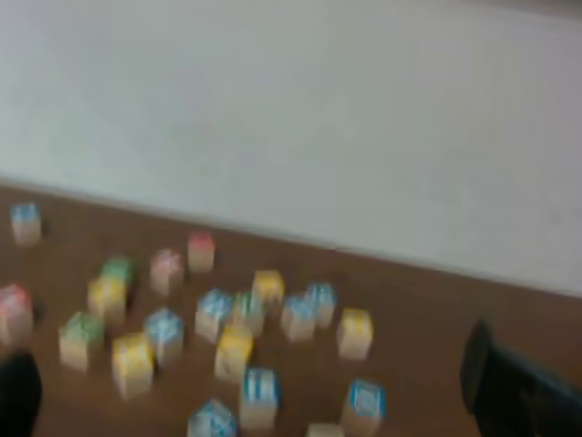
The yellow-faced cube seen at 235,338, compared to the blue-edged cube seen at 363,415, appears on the left side in the image.
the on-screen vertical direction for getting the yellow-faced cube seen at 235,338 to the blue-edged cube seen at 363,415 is down
